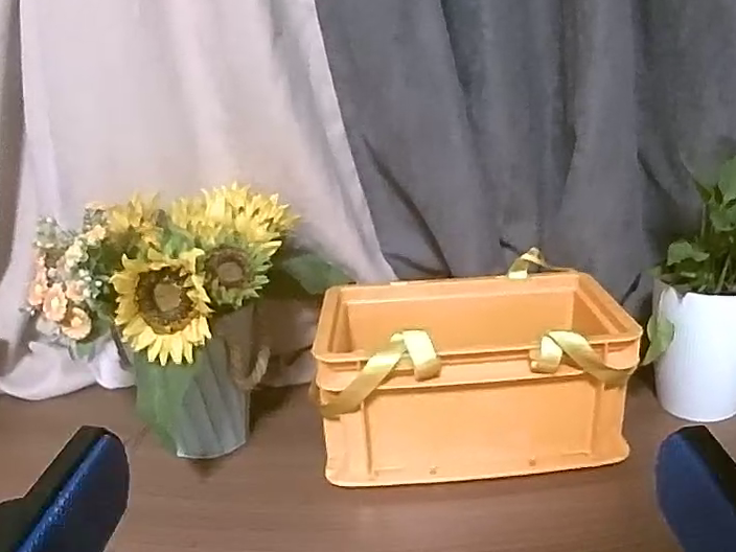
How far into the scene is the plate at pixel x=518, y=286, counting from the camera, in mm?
not in frame

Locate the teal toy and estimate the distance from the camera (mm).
teal toy not found

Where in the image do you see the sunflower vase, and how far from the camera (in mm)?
x=190, y=331, 514 mm

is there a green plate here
no

